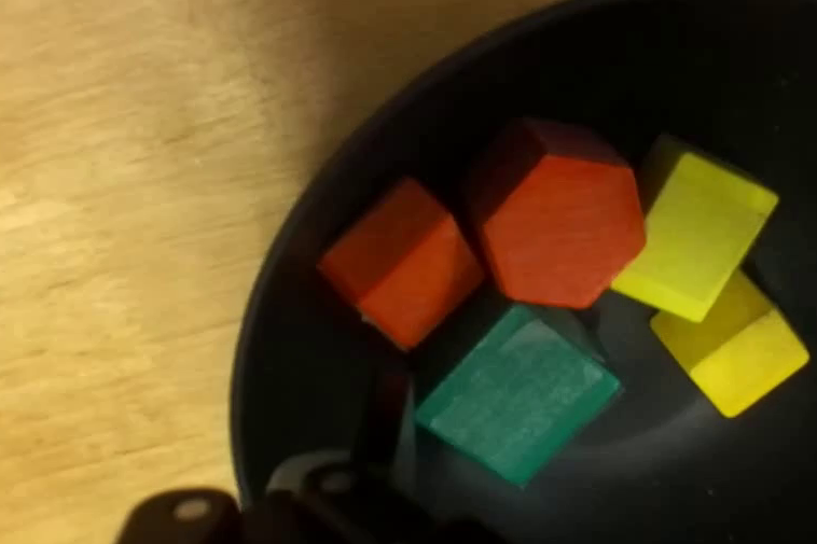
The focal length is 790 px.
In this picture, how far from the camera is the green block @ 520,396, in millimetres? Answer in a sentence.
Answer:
Along the camera's viewing axis, the green block @ 520,396 is 192 mm out.
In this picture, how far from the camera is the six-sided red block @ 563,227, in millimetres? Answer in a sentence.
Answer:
Along the camera's viewing axis, the six-sided red block @ 563,227 is 171 mm out.
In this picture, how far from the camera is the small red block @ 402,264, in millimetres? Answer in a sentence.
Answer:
Along the camera's viewing axis, the small red block @ 402,264 is 168 mm out.
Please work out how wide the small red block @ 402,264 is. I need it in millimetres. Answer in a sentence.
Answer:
For the small red block @ 402,264, the width is 29 mm.
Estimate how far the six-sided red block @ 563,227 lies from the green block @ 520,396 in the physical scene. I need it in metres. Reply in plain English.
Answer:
Straight-line distance, the green block @ 520,396 to the six-sided red block @ 563,227: 0.044 m.
